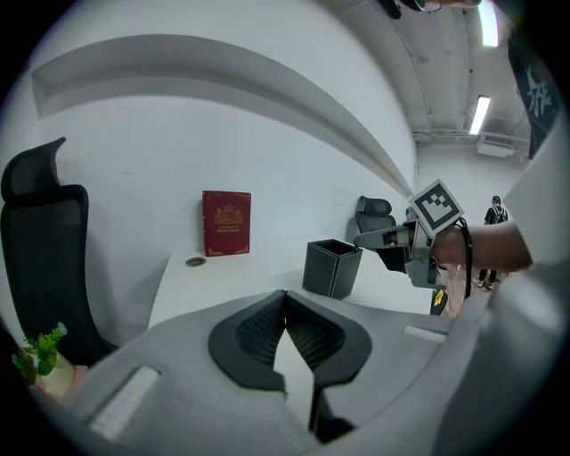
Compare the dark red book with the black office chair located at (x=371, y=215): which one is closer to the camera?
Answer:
the dark red book
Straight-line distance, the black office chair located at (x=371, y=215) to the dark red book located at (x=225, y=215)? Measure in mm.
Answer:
1091 mm
